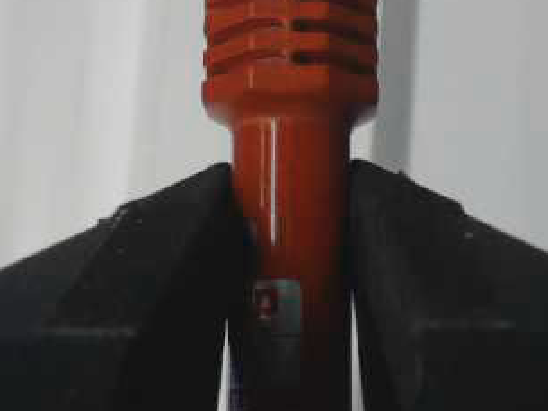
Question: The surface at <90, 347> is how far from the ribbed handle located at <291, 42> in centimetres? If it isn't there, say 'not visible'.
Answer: About 7.4 cm

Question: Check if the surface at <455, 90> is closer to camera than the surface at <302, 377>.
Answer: No

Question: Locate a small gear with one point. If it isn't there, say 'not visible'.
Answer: not visible

